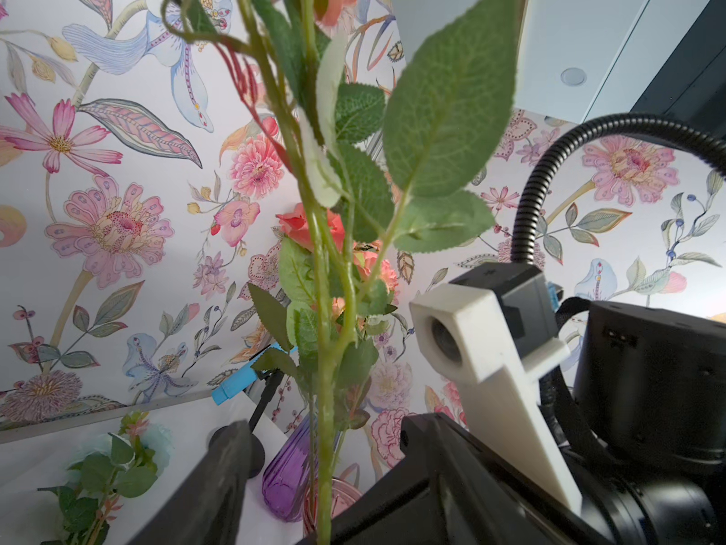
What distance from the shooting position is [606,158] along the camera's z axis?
70.1 cm

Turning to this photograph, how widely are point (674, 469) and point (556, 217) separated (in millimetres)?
673

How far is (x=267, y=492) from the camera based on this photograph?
1.713 ft

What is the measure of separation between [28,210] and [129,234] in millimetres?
111

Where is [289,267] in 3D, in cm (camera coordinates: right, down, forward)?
(-6.1, -0.4, 24.4)

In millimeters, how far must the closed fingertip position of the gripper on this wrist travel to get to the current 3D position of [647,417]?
135

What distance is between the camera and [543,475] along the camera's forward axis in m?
0.11

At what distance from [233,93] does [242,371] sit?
0.43m

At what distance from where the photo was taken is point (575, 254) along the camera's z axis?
687mm

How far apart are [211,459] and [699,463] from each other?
182 millimetres

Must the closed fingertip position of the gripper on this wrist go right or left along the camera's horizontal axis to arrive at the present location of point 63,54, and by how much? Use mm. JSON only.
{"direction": "left", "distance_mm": 301}

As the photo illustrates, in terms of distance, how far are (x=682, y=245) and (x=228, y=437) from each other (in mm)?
854

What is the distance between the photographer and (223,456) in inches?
3.08

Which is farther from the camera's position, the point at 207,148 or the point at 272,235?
the point at 272,235

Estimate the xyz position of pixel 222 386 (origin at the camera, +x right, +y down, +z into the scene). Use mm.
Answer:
(-242, 182, 510)

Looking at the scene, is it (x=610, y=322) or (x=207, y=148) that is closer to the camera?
(x=610, y=322)

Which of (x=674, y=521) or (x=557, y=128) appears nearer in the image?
(x=674, y=521)

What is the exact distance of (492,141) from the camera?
7.7 centimetres

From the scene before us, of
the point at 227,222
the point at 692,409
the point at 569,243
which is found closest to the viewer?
the point at 692,409

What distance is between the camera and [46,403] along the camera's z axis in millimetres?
416

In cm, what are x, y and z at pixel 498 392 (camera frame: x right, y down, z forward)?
(4.6, 3.9, 11.0)

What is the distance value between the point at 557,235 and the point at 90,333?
89.1 centimetres

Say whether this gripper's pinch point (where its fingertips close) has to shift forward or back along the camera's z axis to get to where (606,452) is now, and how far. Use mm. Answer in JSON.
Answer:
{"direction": "forward", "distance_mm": 56}

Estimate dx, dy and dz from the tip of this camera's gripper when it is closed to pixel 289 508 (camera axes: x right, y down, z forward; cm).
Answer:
(-11.8, 32.3, 41.8)

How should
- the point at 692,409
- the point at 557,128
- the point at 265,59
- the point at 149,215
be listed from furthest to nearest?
the point at 557,128, the point at 149,215, the point at 692,409, the point at 265,59

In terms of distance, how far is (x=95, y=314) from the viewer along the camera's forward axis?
42.1cm

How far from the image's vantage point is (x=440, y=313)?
0.366 feet
